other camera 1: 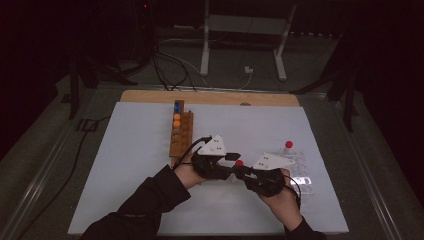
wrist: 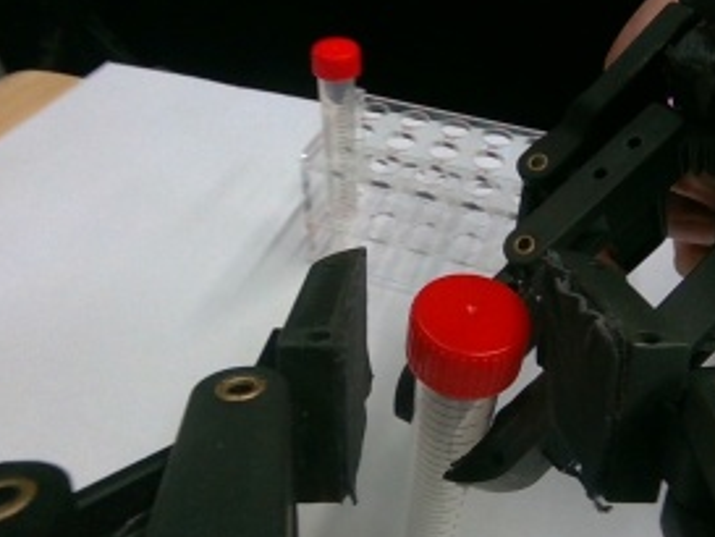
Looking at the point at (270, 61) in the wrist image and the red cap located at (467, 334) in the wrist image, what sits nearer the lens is the red cap located at (467, 334) in the wrist image.
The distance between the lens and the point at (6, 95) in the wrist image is 51.4 centimeters.
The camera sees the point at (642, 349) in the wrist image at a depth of 6.6 centimeters.
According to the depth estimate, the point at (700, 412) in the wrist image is 6.2 centimeters from the camera.
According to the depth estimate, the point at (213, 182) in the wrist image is 39.4 centimeters from the camera.
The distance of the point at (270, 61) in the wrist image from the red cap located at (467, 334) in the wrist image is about 114.6 centimeters.
